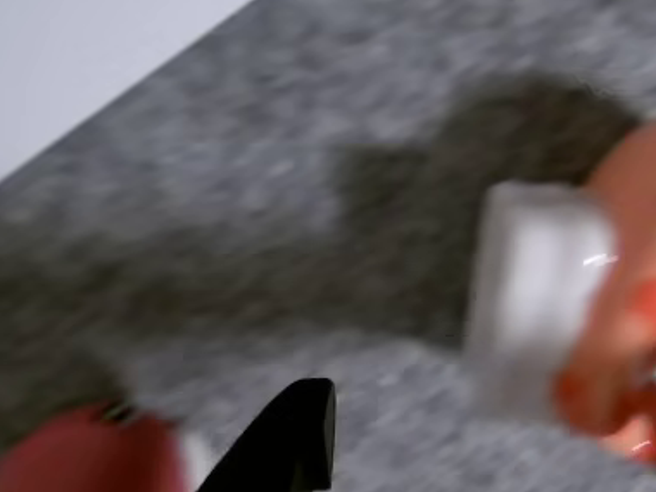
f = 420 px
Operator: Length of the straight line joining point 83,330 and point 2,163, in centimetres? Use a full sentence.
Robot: The straight-line distance between point 83,330 and point 2,163 is 5.2 centimetres.
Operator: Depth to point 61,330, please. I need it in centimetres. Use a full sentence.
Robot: In camera coordinates, point 61,330 has a depth of 14.2 centimetres.
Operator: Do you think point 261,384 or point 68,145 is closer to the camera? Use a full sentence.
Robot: Between point 261,384 and point 68,145, the one that comes first in depth is point 68,145.
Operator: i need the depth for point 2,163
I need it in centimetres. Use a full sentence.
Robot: The distance from the camera to point 2,163 comes out to 12.6 centimetres.
